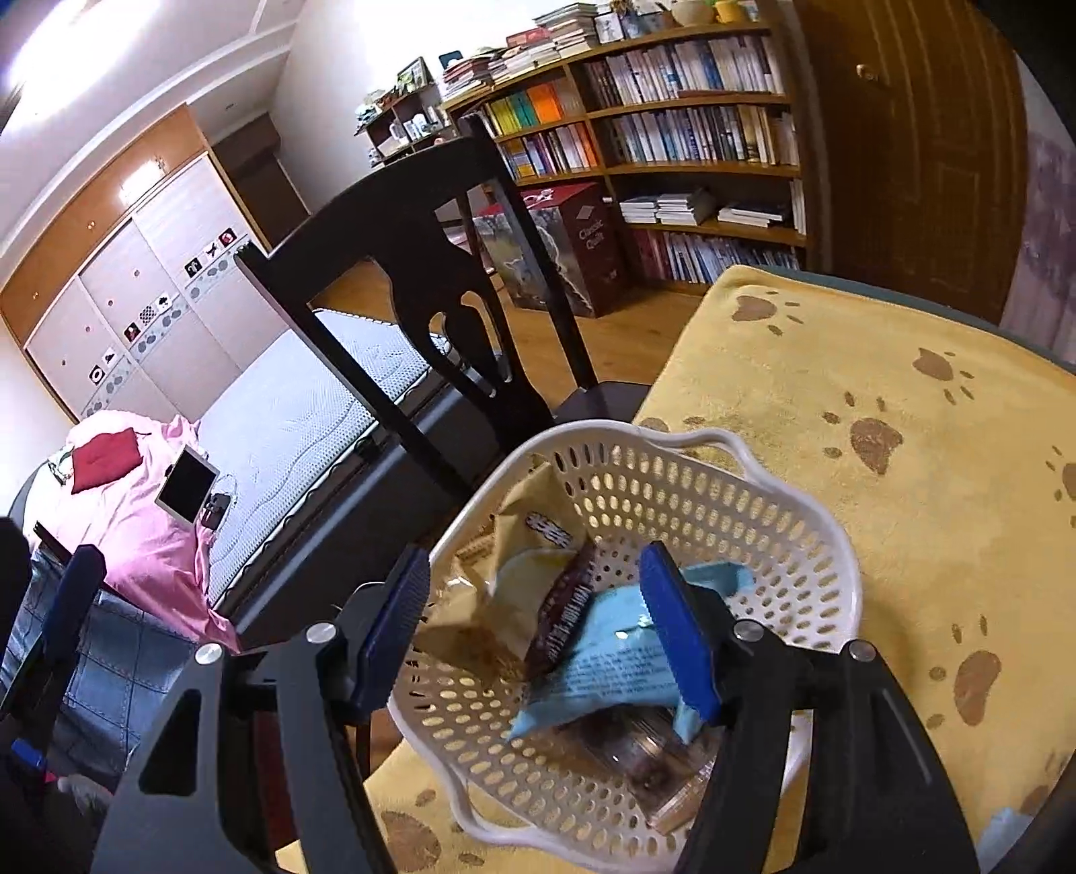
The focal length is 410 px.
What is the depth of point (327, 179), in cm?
328.4
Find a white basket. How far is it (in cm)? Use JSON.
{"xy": [637, 493], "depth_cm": 19.5}
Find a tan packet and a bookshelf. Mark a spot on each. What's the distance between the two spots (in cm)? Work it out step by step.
Tan packet: at (517, 589), depth ≈ 15.0 cm
Bookshelf: at (734, 180), depth ≈ 122.2 cm
Offset across the image ≈ 131.9 cm
Depth offset = 122.2 - 15.0 = 107.2 cm
Straight-line distance = sqrt(offset across the image^2 + depth offset^2) = sqrt(131.9^2 + 107.2^2) = 170.0 cm
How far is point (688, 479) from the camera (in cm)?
17.5
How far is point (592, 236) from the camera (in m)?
1.526
